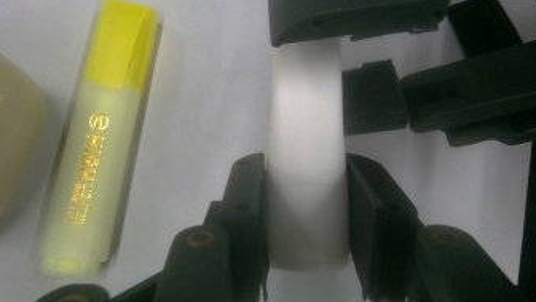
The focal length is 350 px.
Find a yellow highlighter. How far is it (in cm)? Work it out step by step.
Pixel: (101, 130)
Edge pixels: (69, 275), (135, 3)
Size in pixels = √((135 − 69)² + (275 − 3)²) = 280 px
Real size ≈ 11.9 cm
Distance = focal length × real size / size in pixels = 350 × 11.9 / 280 = 14.9 cm
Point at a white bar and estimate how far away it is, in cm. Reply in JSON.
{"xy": [305, 114], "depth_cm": 8.4}
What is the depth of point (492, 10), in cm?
19.1
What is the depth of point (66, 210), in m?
0.137
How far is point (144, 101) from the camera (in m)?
0.162
